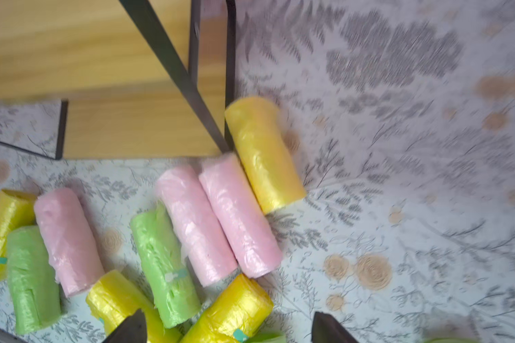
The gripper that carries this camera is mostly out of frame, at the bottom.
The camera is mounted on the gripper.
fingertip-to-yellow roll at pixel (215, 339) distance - 7.4 inches
